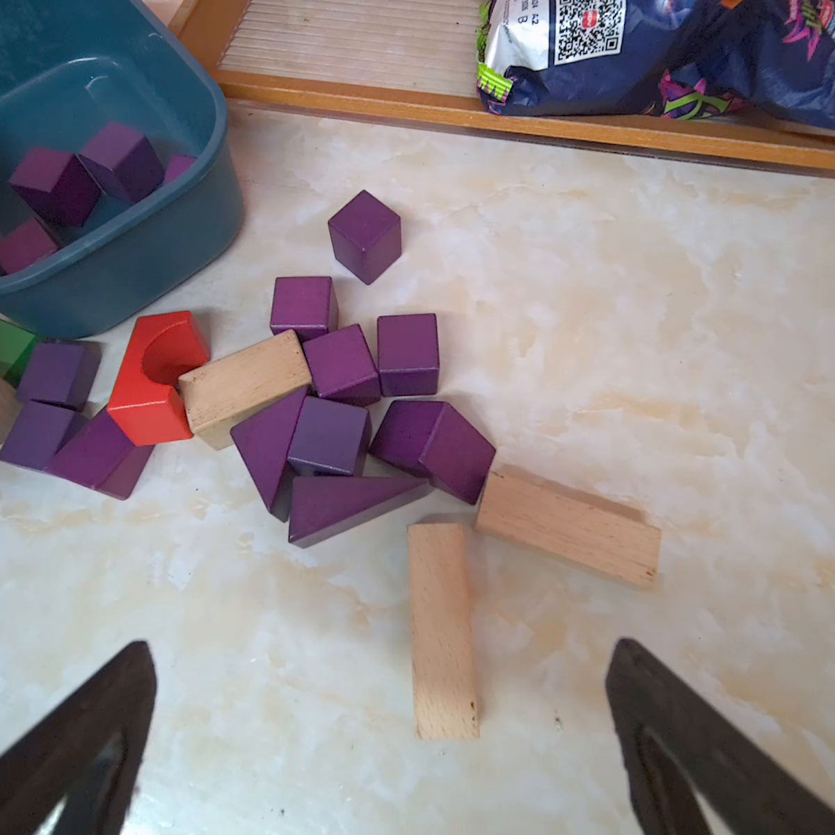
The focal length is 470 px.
- Measuring horizontal pixel position from the image's left edge, is the tan wooden block at 575,526 farther from that edge than the purple brick at 426,442?
- Yes.
- If a sheet were pulled sideways across the picture so it covered the tan wooden block at 575,526 before the purple brick at 426,442, which side would it come from, right or left?
- Right.
